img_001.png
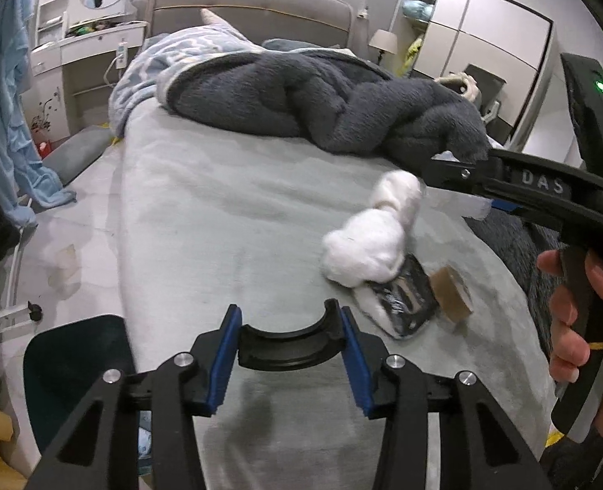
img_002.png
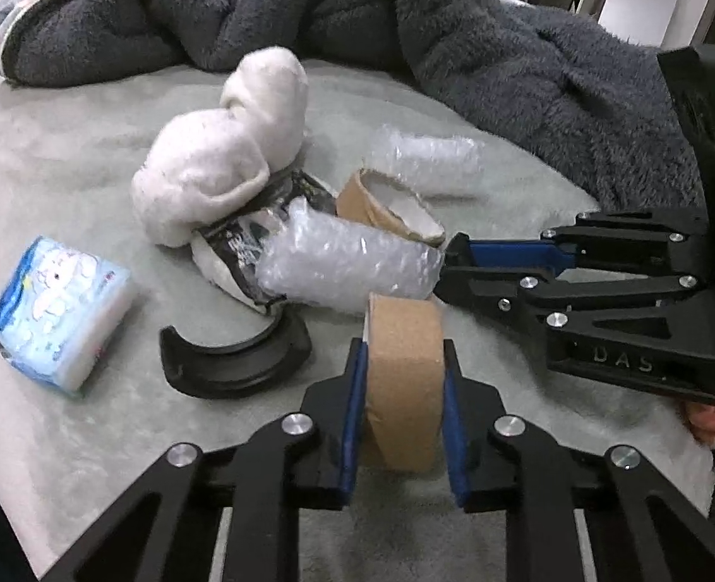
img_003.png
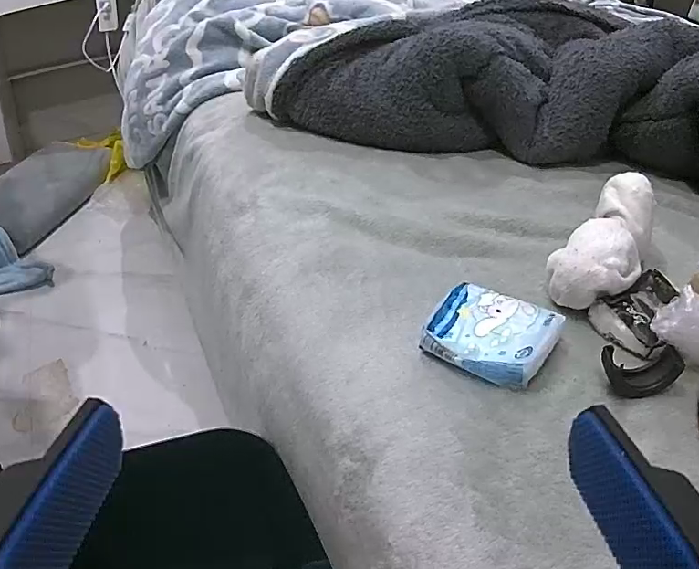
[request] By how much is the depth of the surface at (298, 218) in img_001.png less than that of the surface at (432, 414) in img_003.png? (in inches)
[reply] 2.4
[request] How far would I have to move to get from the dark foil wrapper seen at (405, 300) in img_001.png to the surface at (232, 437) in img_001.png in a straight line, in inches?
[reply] 5.8
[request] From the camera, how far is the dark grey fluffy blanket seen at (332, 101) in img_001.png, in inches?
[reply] 13.5
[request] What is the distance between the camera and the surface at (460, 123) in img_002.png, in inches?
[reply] 12.1
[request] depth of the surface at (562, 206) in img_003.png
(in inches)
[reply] 18.5
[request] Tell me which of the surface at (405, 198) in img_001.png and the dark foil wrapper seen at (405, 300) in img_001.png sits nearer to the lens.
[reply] dark foil wrapper seen at (405, 300) in img_001.png
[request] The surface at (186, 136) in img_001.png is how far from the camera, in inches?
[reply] 12.7
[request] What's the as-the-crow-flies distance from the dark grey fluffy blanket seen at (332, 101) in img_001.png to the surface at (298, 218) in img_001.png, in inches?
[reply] 8.8
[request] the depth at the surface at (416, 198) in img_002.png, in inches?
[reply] 7.6
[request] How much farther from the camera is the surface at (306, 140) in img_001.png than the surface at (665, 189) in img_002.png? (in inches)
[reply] 8.0
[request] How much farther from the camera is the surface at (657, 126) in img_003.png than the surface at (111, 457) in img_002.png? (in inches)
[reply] 15.1
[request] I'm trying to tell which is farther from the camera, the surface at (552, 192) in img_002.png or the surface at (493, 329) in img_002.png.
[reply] surface at (552, 192) in img_002.png
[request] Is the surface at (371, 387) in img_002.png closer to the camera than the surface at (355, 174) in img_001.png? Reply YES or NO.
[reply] YES
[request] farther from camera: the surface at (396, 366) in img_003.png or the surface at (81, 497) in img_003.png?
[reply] surface at (396, 366) in img_003.png
